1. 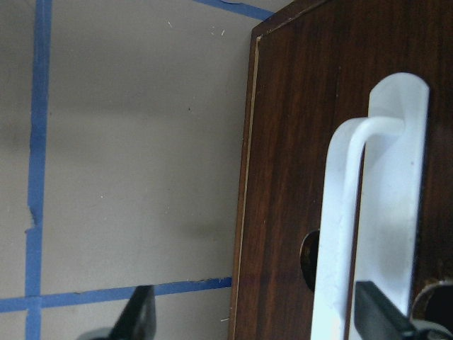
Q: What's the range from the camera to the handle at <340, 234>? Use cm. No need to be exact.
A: 14
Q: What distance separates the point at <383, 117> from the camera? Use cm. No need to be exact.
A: 14
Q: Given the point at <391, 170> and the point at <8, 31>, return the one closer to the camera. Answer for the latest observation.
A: point at <391, 170>
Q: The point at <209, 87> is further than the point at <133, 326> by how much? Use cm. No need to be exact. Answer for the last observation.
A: 17
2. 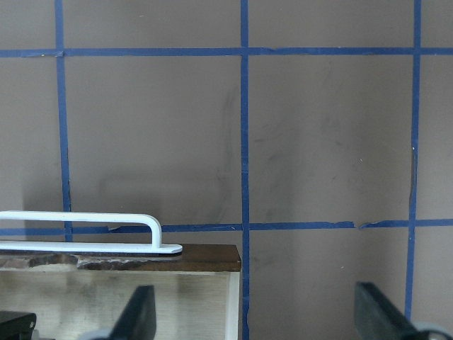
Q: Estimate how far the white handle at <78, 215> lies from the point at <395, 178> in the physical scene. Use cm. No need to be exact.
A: 41
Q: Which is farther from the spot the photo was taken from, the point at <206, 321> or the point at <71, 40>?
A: point at <71, 40>
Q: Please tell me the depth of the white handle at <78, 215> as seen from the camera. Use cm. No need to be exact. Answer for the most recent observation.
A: 31
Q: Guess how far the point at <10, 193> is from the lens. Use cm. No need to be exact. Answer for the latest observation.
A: 45
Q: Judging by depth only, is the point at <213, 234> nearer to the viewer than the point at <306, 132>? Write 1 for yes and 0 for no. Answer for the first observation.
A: 0
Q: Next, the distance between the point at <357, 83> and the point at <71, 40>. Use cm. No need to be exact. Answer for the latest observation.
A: 39
